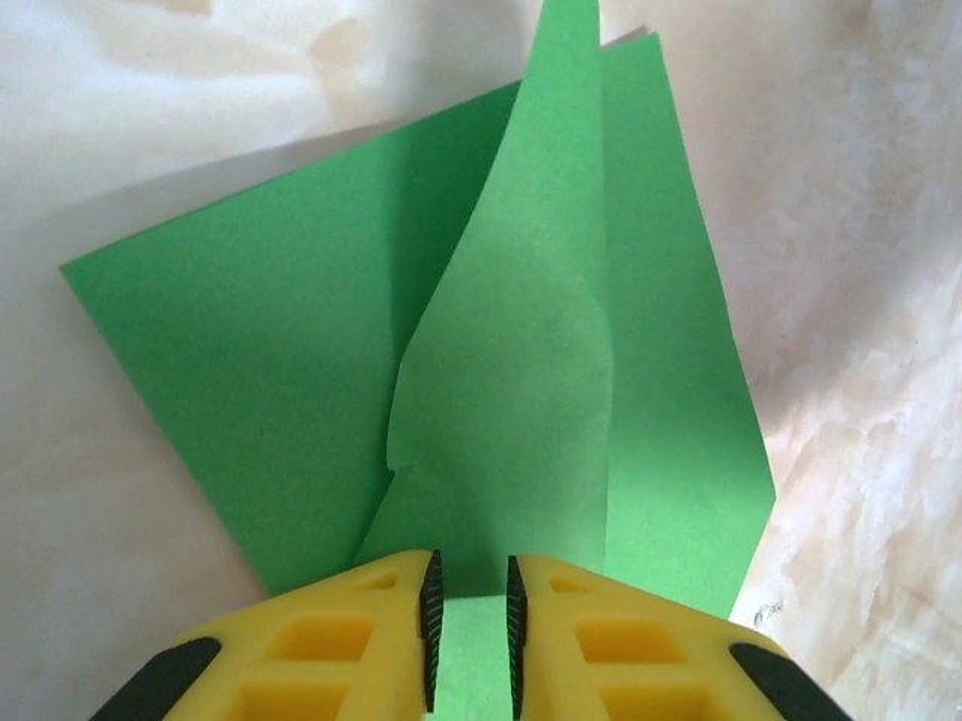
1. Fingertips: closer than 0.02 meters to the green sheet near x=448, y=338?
Nope.
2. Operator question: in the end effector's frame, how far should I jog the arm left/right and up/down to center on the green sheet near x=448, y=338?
Left by 0.004 meters and up by 0.039 meters.
